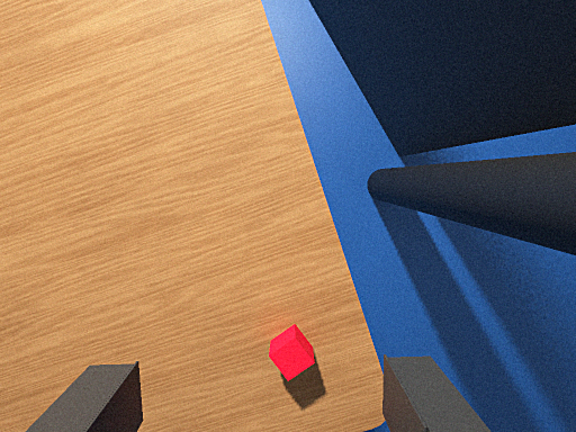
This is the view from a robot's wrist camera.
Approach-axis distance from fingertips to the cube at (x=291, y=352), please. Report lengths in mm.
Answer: 96 mm
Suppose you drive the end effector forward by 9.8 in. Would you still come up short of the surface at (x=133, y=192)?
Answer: no
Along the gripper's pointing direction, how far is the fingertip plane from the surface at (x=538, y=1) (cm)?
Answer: 24.8 cm
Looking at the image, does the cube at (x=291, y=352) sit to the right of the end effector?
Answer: yes
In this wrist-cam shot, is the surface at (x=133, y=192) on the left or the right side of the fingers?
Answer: left
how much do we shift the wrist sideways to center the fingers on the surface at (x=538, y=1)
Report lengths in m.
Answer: 0.245 m to the right
